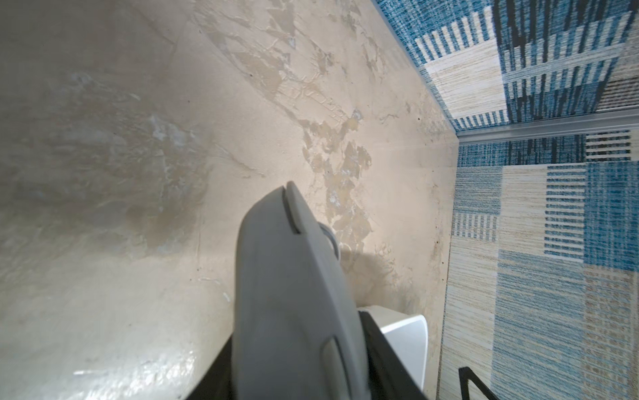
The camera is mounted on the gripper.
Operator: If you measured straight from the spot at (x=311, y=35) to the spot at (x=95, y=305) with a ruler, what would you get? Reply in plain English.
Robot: Roughly 245 mm in a straight line.
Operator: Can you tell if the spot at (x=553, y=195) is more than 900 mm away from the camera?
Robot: no
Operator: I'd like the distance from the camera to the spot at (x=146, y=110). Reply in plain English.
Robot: It's roughly 120 mm from the lens.
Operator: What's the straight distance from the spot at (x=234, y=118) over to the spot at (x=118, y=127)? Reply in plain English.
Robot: My estimate is 67 mm.
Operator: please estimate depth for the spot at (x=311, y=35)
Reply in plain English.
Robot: It's about 212 mm away.
